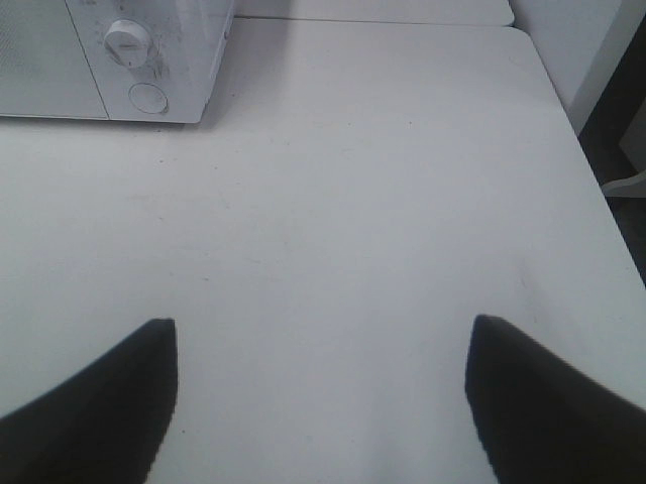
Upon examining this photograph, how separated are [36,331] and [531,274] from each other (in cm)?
38.8

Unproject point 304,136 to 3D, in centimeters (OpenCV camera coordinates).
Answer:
(-2.0, -9.0, 53.0)

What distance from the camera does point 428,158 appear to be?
510mm

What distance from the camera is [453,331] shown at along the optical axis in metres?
0.38

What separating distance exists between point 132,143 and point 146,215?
10.3 cm

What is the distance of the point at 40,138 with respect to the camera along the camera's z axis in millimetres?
518

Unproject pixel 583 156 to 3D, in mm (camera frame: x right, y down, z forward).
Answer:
(265, -66, 516)

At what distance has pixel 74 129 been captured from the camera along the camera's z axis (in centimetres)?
52.9

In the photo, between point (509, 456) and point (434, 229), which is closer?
point (509, 456)

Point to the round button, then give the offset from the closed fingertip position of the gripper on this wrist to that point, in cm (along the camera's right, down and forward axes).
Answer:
(149, 97), offset (-16.8, -15.2, 37.1)

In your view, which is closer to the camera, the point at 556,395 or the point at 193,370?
the point at 556,395

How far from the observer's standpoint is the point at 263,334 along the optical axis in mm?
379

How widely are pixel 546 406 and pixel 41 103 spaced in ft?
1.78

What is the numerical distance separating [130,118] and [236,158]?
116mm

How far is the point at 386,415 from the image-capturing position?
0.34 metres

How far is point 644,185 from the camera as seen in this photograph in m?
1.38

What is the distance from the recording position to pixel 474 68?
618 millimetres

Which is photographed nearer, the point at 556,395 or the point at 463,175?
the point at 556,395
